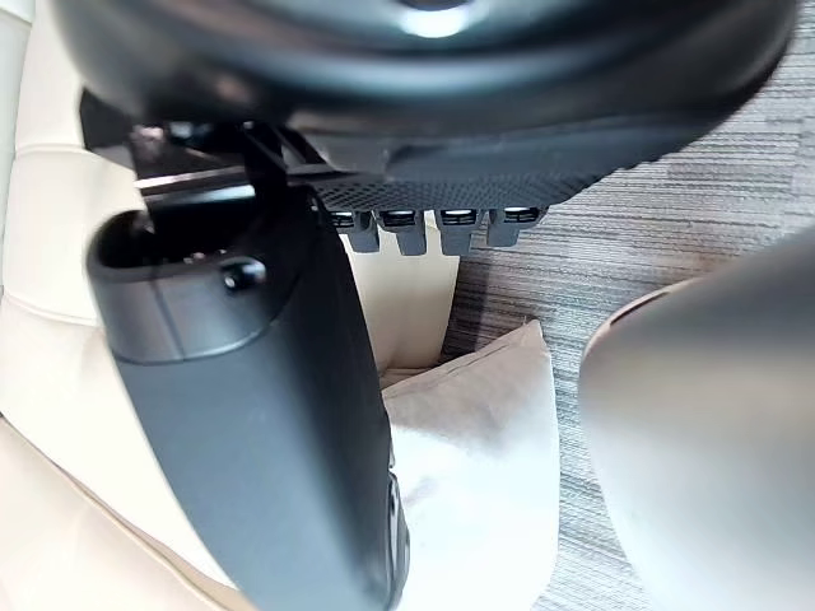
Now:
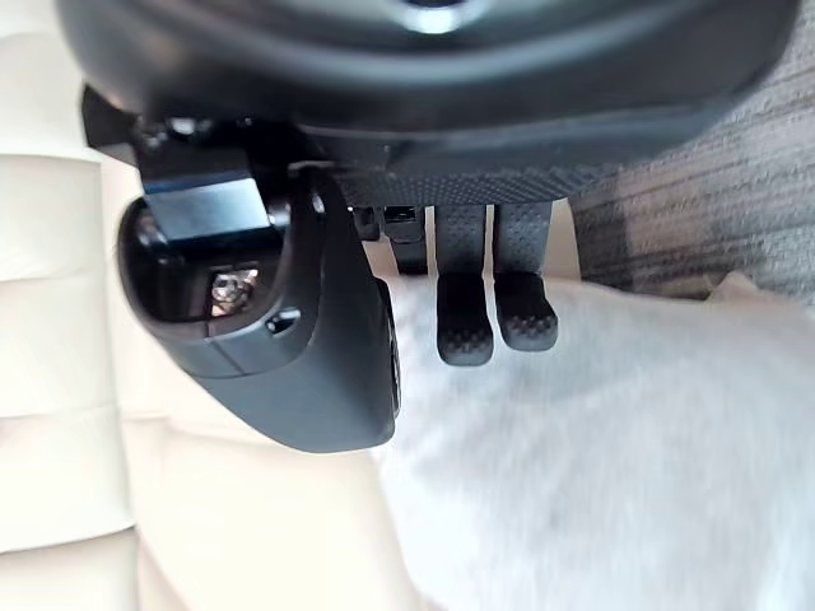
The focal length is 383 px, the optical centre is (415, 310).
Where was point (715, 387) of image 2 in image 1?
[478, 398]
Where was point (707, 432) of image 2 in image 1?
[466, 417]
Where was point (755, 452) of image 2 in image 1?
[481, 428]
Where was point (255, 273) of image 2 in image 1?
moved
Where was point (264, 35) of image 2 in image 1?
on the gripper
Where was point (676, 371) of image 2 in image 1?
[465, 387]
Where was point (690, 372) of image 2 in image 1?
[471, 389]
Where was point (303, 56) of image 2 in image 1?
on the gripper
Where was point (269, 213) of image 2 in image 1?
moved
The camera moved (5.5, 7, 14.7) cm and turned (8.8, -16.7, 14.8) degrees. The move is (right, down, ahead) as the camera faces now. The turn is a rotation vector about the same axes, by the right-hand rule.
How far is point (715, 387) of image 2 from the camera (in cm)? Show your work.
In image 1: (478, 398)
Lens distortion: small
Without the rotation = (478, 398) rotated by (-8.8, 16.7, -14.8) degrees = (641, 438)
Parallax in x = 641 - 715 = -74 px
Pixels from centre = 641 - 415 = 226 px
Depth = (focal length * move right - pixels from centre * move ahead) / parallax = (383 * 5.5 - 226 * 14.7) / (-74) = (2106.5 - 3322.2) / (-74) = -1215.7 / (-74) = 16.4 cm
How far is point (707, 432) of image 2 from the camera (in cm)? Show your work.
In image 1: (466, 417)
Lens distortion: small
Without the rotation = (466, 417) rotated by (-8.8, 16.7, -14.8) degrees = (633, 463)
Parallax in x = 633 - 707 = -74 px
Pixels from centre = 633 - 415 = 218 px
Depth = (focal length * move right - pixels from centre * move ahead) / parallax = (383 * 5.5 - 218 * 14.7) / (-74) = (2106.5 - 3204.6) / (-74) = -1098.1 / (-74) = 14.8 cm
